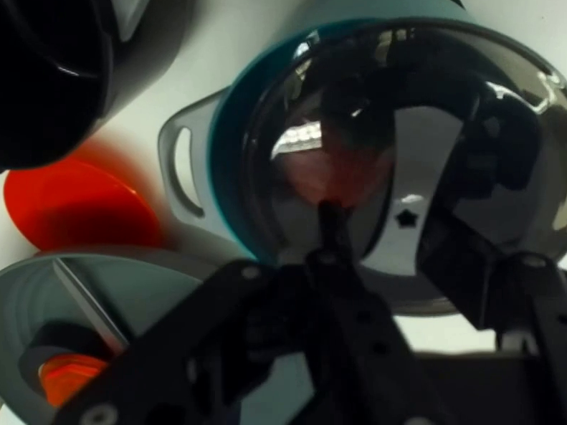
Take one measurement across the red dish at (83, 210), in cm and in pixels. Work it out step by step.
Real size ≈ 8.7 cm
Edges: (4, 198), (153, 193)
Apparent size = √((153 − 4)² + (198 − 193)²) = 149 px
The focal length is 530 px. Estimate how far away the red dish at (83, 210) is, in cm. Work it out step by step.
Distance = focal length × real size ÷ apparent size = 530 × 8.7 ÷ 149 = 30.9 cm
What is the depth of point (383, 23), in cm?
15.1
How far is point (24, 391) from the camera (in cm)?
37.5
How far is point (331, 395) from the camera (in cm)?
8.8
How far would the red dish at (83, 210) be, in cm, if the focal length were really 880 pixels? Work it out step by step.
Distance = focal length × real size ÷ apparent size = 880 × 8.7 ÷ 149 = 51.4 cm
